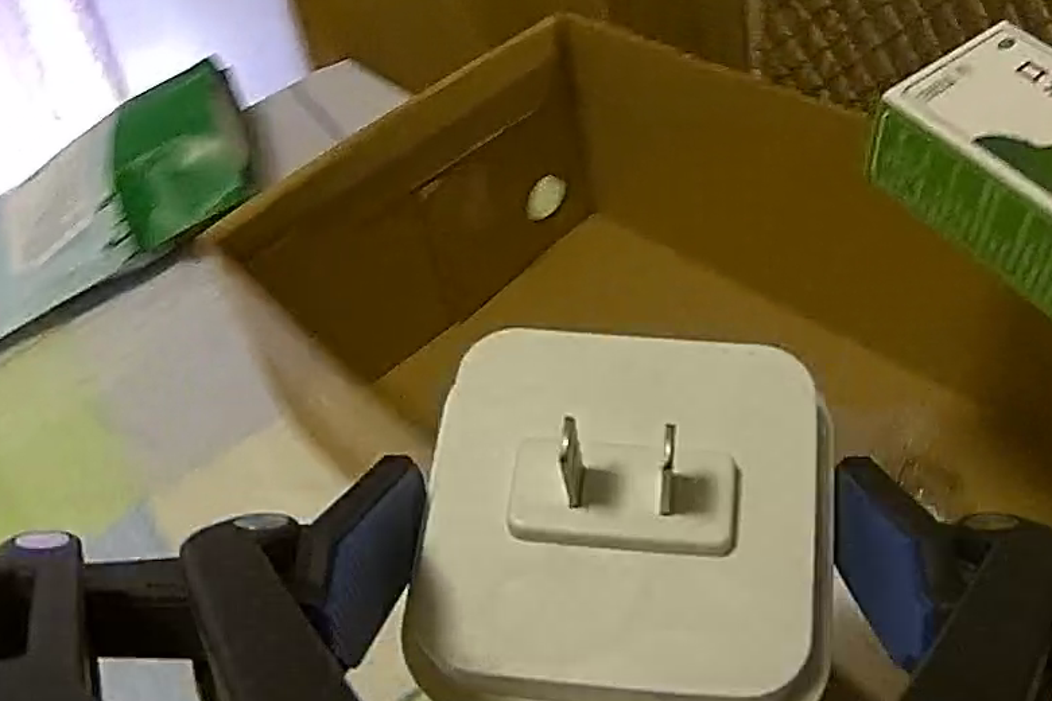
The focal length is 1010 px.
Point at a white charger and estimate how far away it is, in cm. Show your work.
Pixel: (624, 559)
Edges: (425, 527), (831, 556)
Span in the image = sqrt((831 - 425)^2 + (556 - 527)^2) = 407 px
True span: about 5.5 cm
Depth = focal length * true span / span in the image = 1010 * 5.5 / 407 = 13.6 cm
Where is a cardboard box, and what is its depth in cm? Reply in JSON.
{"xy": [439, 209], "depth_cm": 47.1}
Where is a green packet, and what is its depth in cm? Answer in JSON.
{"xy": [177, 168], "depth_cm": 55.4}
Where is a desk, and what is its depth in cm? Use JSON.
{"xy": [22, 451], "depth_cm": 46.6}
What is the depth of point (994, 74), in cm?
25.0
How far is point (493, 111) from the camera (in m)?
0.473
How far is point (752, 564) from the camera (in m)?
0.126
